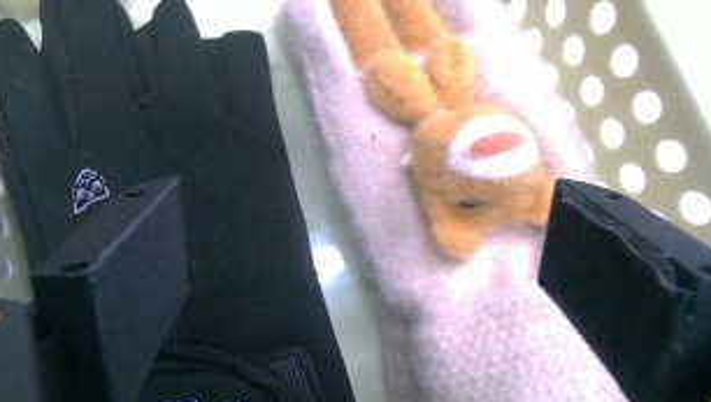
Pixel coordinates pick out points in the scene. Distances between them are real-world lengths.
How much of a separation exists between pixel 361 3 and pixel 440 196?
0.279 feet

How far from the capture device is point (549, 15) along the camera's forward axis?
0.571 feet

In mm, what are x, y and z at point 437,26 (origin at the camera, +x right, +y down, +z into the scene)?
(28, -60, 178)

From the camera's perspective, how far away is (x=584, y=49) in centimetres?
16.3

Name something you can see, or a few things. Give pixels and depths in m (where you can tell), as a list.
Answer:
- smooth black glove (191, 177)
- fuzzy pink glove (493, 363): 0.143 m

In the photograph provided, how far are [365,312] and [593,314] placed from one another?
0.102m

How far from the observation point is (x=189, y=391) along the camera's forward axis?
132 millimetres

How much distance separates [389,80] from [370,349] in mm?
92

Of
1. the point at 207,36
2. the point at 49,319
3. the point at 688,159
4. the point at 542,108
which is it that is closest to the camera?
the point at 49,319

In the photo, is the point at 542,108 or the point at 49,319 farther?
the point at 542,108

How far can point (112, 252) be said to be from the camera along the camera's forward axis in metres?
0.073

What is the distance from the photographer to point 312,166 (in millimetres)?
196

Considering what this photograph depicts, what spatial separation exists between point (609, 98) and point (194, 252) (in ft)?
0.443

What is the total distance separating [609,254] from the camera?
8.4 centimetres

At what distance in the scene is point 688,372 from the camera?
73 mm

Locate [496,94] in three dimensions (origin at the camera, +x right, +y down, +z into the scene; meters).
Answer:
(0.045, -0.034, 0.164)

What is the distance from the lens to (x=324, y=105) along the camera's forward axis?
0.177m

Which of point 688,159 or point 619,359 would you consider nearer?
point 619,359
